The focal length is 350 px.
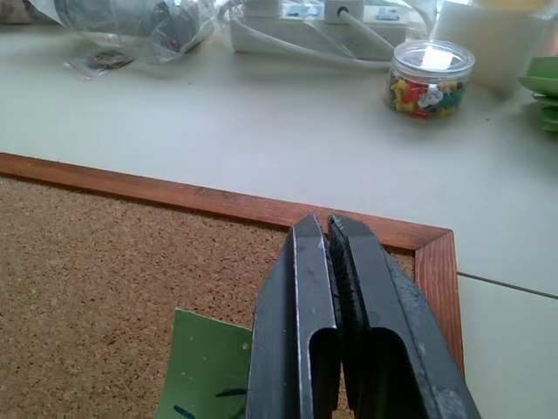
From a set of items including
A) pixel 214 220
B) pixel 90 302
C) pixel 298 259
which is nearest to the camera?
pixel 298 259

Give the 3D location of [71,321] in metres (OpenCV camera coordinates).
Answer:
(-0.087, 0.048, 0.144)

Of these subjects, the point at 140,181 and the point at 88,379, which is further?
the point at 140,181

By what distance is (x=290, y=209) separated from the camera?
7.32 inches

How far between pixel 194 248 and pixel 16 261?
0.089 metres

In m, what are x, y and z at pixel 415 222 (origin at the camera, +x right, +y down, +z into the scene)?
(0.078, 0.007, 0.189)

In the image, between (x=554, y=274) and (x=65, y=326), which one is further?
(x=554, y=274)

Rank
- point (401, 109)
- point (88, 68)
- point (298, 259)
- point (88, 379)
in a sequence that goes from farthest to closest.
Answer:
point (88, 68) → point (401, 109) → point (88, 379) → point (298, 259)

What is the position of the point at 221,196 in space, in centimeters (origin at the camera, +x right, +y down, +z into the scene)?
(-3.0, -0.7, 19.3)

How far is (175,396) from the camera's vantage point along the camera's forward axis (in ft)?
0.356

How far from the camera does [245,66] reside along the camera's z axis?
33.8 cm

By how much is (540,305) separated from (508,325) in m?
0.020

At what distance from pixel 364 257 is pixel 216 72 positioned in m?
0.304

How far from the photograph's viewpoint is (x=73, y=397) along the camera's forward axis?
12.3cm

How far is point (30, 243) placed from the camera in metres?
0.175

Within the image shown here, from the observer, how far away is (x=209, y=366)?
10.3 centimetres

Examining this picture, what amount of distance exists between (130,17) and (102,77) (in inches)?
2.48

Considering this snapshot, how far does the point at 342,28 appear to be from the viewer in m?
0.316

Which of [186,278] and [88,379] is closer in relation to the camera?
[88,379]

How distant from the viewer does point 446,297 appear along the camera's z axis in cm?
14.8

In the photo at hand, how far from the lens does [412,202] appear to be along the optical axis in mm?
202

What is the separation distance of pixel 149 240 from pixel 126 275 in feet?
0.071
